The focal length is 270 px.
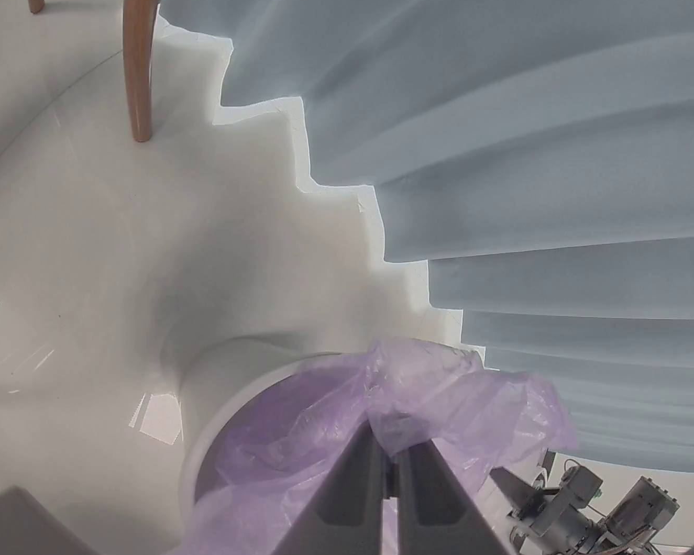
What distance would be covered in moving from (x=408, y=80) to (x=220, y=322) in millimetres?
383

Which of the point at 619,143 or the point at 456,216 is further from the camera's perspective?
the point at 456,216

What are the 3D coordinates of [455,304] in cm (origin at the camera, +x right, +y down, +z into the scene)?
(22.9, 5.9, 54.0)

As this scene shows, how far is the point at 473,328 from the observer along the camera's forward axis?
649 millimetres

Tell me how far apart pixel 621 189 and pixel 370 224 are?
41.8cm

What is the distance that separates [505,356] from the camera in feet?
2.375

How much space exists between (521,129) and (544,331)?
46.2cm

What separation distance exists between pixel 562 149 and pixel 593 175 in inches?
1.89

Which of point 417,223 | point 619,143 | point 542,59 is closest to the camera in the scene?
point 542,59

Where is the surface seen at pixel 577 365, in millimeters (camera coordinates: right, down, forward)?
(620, 242, 554)

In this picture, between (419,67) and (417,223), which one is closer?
(419,67)

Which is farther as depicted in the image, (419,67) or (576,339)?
(576,339)

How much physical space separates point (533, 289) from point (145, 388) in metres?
0.609

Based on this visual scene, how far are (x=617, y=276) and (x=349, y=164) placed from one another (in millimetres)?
443

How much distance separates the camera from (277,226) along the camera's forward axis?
0.423 metres

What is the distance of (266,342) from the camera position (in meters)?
0.410

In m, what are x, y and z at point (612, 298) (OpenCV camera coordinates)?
(0.407, 0.032, 0.299)

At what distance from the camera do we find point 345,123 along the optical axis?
326 mm

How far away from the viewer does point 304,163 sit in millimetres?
447

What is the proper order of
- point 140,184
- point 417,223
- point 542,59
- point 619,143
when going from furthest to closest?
point 417,223, point 140,184, point 619,143, point 542,59

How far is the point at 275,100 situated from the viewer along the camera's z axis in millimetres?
403

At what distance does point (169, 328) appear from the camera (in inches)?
12.81

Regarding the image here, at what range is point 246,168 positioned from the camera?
391 mm
